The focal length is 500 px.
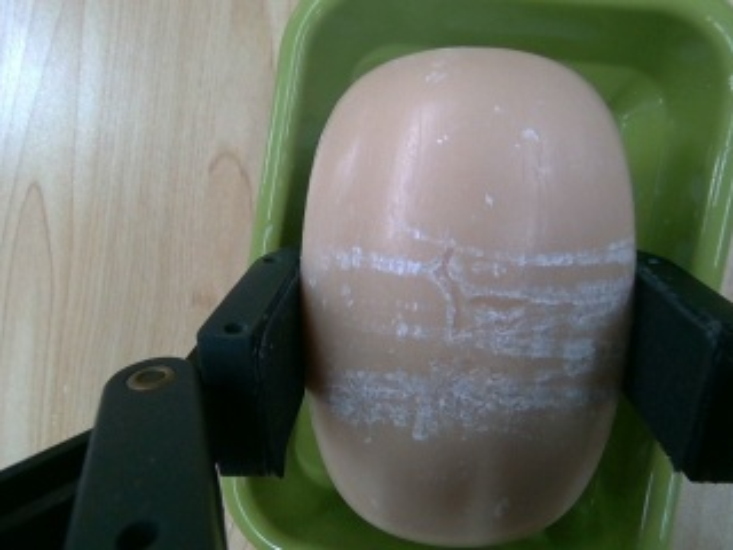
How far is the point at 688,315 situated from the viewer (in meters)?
0.069

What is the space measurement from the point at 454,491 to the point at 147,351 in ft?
0.354

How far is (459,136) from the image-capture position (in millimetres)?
73

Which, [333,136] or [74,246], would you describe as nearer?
[333,136]

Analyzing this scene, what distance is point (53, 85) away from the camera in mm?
158

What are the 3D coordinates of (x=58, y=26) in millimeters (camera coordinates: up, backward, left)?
(76, -157, 93)

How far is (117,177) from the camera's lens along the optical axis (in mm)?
154

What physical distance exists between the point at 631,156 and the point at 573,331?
56mm

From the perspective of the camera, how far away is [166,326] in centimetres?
15.2

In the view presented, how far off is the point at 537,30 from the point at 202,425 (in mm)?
93

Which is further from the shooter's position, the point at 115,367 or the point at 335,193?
the point at 115,367

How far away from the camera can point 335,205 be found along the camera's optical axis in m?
0.080

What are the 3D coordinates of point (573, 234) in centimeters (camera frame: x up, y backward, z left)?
(0.6, -7.4, -3.2)

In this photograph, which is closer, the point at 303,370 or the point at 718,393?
the point at 718,393

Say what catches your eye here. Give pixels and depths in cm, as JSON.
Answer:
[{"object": "green soap dish", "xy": [724, 104], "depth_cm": 8.4}, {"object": "peach-coloured soap bar", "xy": [470, 299], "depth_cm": 7.4}]

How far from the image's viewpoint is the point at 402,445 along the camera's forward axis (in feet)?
0.267

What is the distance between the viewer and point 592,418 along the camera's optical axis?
0.268ft

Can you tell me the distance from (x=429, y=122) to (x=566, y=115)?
2.2 centimetres
